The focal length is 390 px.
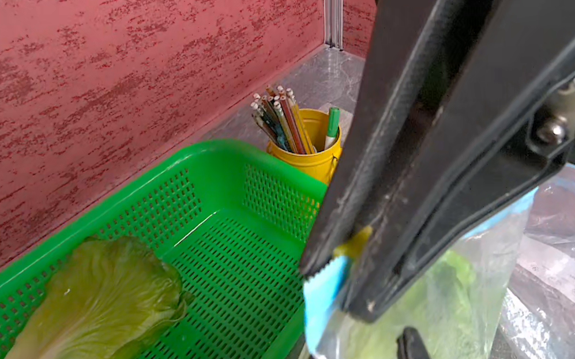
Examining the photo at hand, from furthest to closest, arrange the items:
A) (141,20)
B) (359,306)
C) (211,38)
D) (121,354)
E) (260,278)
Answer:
(211,38) → (141,20) → (260,278) → (121,354) → (359,306)

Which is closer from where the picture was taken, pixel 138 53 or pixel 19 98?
pixel 19 98

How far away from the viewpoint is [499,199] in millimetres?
100

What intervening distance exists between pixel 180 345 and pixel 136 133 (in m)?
0.32

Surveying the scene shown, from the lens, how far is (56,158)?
0.58 m

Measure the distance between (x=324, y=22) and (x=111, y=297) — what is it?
728 mm

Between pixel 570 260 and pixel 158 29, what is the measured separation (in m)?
0.66

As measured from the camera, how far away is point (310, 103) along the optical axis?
75.8 cm

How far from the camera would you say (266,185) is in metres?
0.53

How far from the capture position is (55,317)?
16.14 inches

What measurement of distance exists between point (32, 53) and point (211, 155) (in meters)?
0.22

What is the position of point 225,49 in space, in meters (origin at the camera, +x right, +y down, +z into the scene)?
(-0.105, -0.221, 0.714)

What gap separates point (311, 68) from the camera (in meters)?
0.84

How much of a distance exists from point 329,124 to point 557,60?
45.7 cm

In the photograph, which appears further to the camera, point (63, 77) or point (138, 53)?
point (138, 53)

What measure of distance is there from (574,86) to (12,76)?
1.842 feet

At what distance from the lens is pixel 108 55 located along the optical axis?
56.3cm

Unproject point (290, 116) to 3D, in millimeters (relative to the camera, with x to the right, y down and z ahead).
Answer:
(7, -71, 463)

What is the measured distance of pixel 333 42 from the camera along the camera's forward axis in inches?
37.41

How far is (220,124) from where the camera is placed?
0.73 m

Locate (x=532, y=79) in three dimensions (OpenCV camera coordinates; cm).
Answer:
(4.8, -1.8, 6.7)

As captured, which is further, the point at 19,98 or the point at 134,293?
the point at 19,98

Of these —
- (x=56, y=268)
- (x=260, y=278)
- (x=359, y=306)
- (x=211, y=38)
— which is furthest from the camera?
(x=211, y=38)
